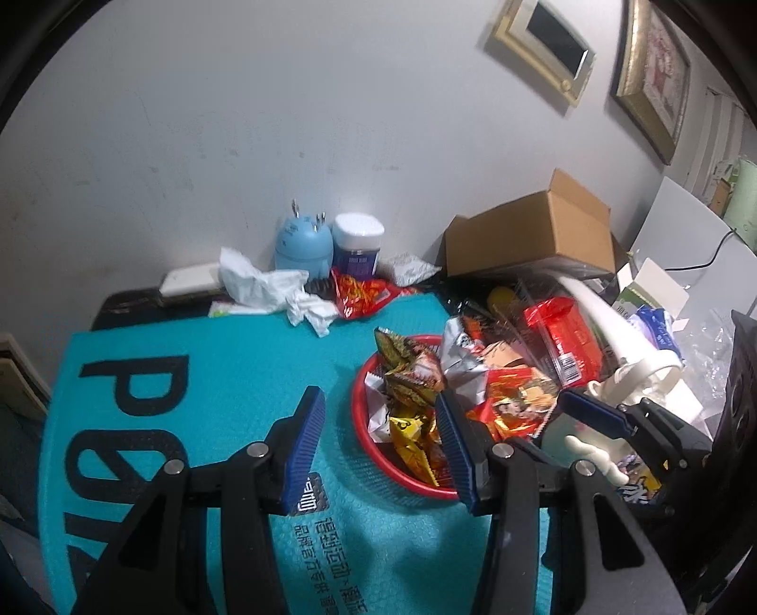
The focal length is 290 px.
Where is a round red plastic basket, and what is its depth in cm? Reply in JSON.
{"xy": [411, 483], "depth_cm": 19.6}
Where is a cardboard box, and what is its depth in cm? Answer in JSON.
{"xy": [558, 227], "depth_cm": 30.3}
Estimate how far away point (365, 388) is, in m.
0.258
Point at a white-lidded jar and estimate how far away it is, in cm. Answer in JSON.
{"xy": [358, 233], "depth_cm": 38.8}
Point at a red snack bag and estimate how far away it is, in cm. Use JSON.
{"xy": [579, 355], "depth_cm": 32.7}
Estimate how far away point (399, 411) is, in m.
0.248
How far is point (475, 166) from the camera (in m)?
0.425
